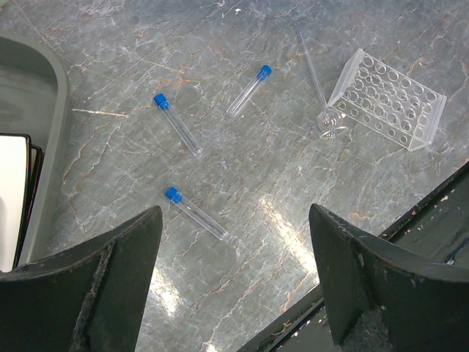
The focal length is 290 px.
how far left-right is the grey tray at <34, 109> relative to the hand
I need it in mm. Just the number. Positive means left. -> +230
